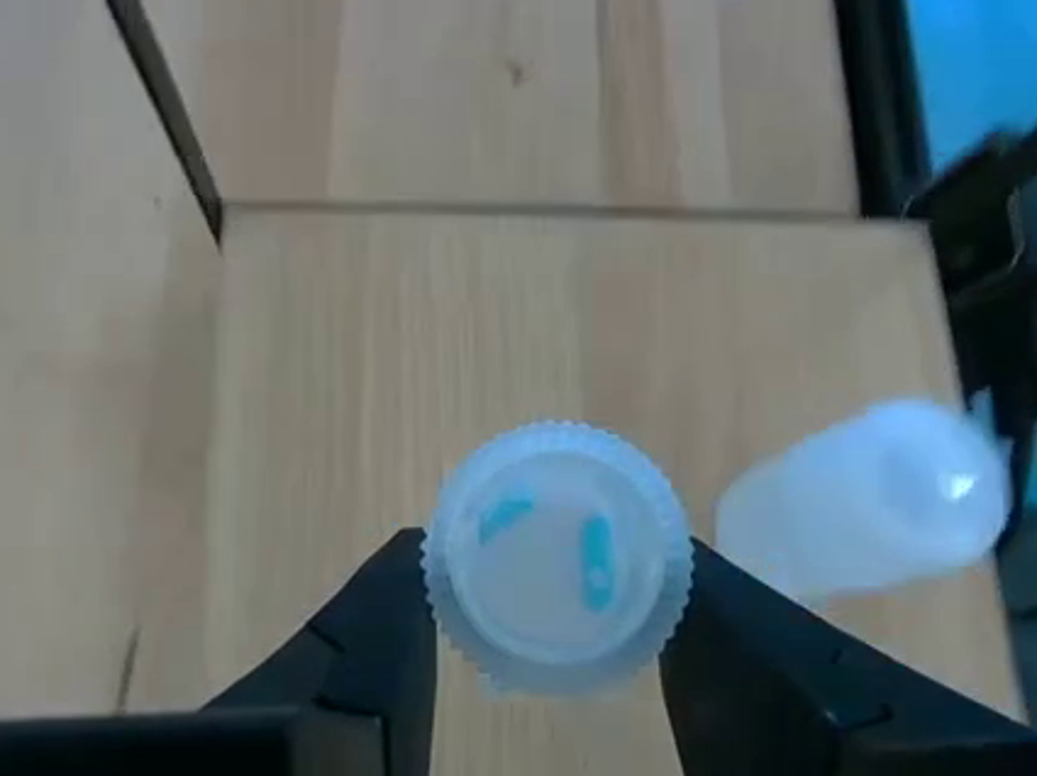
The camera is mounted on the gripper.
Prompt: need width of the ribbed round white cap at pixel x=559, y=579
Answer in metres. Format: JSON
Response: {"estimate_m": 0.032}

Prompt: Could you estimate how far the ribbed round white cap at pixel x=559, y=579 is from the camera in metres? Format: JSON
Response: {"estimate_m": 0.094}

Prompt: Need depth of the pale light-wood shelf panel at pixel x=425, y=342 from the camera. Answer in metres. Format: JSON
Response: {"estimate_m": 0.202}

